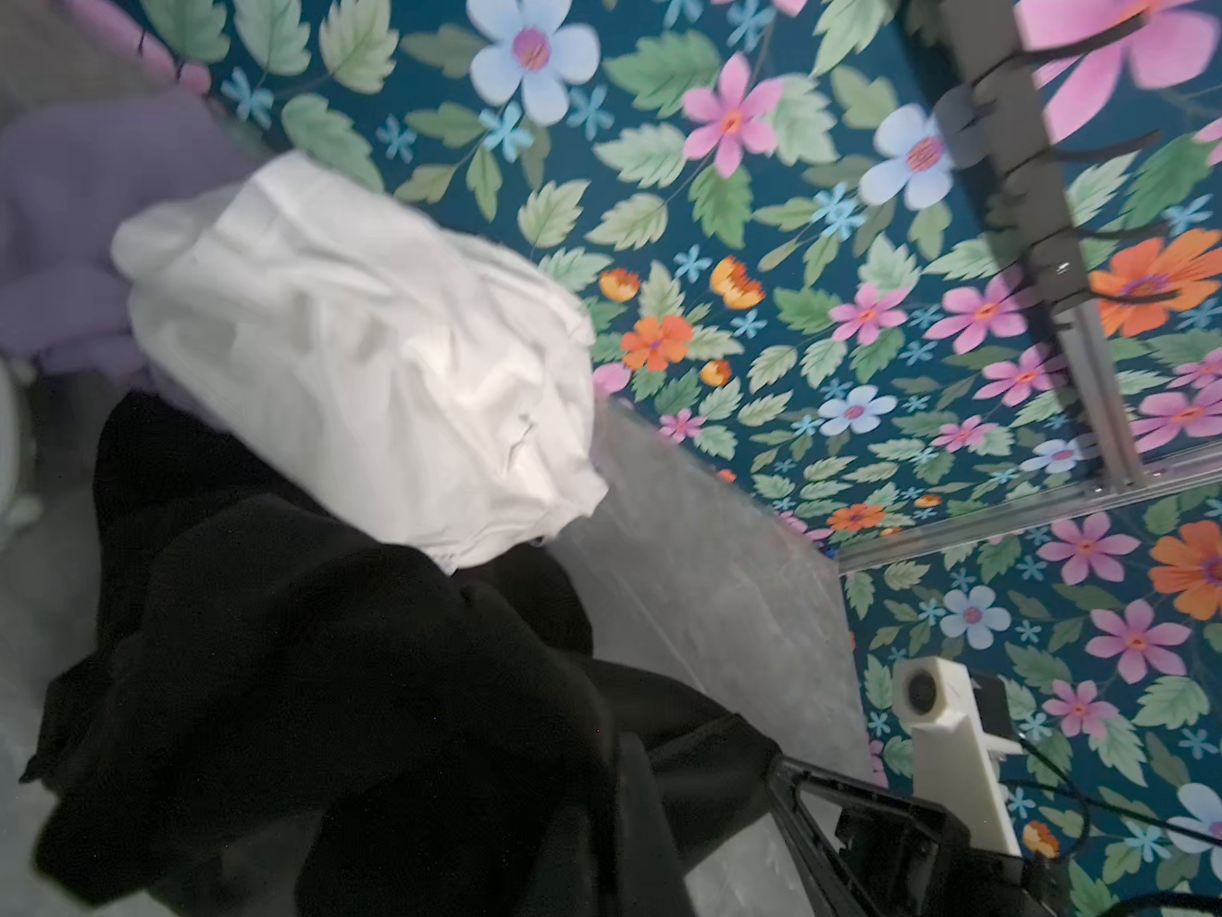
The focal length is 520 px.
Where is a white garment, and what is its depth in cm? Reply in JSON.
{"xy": [378, 362], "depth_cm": 28.9}
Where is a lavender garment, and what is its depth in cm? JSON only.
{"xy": [54, 218], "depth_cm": 28.6}
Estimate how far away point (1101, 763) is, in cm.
63.4
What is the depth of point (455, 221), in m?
0.461
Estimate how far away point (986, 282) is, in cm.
48.5
